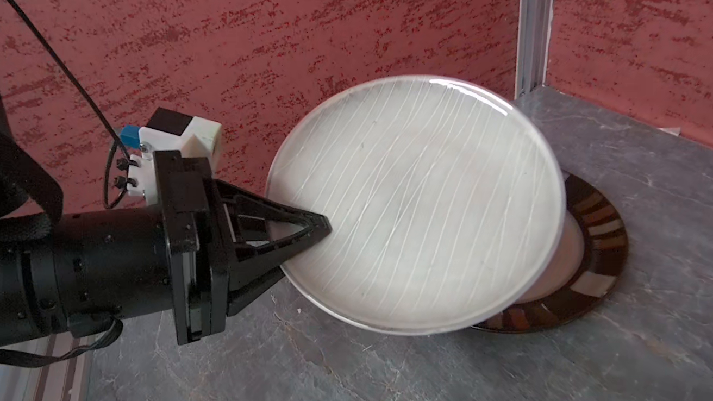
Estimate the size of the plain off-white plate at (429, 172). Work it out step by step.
Actual size ≈ 15.4 cm
Opposite edges: (331, 223), (561, 172)
Apparent size = √((561 - 331)² + (223 - 172)²) = 236 px
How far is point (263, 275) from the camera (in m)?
0.234
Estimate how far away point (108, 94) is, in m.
0.392
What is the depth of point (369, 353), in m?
0.329
